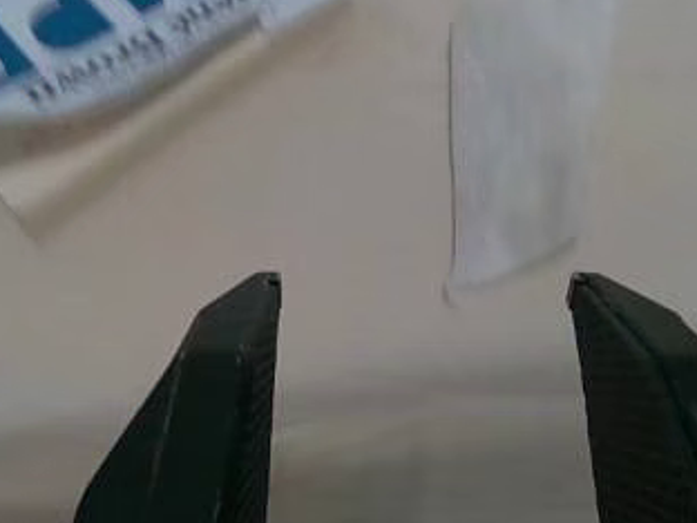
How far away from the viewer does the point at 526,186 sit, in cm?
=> Close to 29.1 cm.
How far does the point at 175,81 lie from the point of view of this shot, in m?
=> 0.304 m, roughly.
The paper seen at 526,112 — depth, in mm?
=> Estimated at 301 mm.
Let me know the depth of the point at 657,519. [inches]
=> Roughly 3.2 in from the viewpoint.
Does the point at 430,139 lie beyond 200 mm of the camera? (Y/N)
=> Y.
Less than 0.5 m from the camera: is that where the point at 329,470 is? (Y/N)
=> Y.
